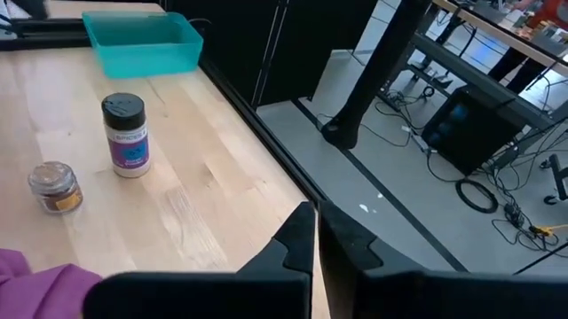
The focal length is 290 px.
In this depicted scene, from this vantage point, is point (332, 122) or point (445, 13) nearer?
point (332, 122)

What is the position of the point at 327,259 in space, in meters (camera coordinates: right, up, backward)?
(0.012, -0.028, -0.081)

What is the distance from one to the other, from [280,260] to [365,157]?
197.0cm

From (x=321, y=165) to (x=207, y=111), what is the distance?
4.292ft

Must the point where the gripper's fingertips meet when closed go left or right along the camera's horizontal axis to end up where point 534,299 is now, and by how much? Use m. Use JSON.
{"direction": "right", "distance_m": 0.021}

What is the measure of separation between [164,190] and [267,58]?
4.698 feet

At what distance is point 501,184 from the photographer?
2206mm

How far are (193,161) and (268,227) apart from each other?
15.5 cm

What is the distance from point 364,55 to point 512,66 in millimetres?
1369

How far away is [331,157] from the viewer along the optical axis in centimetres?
185.0

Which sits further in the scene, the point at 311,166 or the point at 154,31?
the point at 311,166

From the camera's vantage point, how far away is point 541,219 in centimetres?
206.1

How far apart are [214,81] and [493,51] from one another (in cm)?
276.6

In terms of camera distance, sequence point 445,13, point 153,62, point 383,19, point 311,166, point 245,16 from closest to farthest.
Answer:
point 153,62 → point 245,16 → point 311,166 → point 445,13 → point 383,19

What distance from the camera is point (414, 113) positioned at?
8.376ft

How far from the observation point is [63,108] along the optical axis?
438 millimetres

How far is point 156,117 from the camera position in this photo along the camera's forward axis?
0.483 m

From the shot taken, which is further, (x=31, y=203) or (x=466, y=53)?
(x=466, y=53)

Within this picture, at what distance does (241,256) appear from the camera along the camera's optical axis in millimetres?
367

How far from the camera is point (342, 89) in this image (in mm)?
2477

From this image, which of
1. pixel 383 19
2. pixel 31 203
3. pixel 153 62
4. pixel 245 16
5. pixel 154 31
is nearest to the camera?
pixel 31 203

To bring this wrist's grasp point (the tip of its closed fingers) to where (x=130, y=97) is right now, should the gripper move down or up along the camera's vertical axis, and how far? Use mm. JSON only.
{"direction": "up", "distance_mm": 94}

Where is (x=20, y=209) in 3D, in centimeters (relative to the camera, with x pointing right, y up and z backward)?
(-30.7, -5.6, -32.7)

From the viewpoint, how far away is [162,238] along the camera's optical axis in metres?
0.353

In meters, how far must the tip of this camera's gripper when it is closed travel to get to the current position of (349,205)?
1.572

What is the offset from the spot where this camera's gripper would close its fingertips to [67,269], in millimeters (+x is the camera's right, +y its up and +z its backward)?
(-233, -91, -178)

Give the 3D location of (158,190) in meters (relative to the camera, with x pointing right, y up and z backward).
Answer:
(-0.177, -0.040, -0.395)
